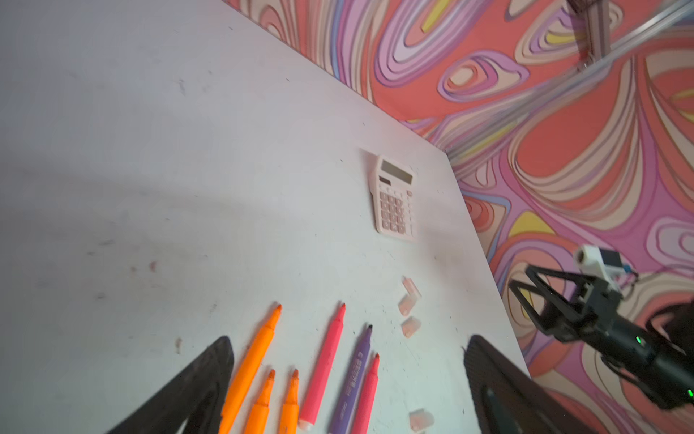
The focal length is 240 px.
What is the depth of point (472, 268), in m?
0.643
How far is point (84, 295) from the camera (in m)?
0.172
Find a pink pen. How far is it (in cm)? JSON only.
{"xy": [319, 380], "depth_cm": 24.8}
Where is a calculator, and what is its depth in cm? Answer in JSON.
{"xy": [391, 179], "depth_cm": 47.7}
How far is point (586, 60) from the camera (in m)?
0.678
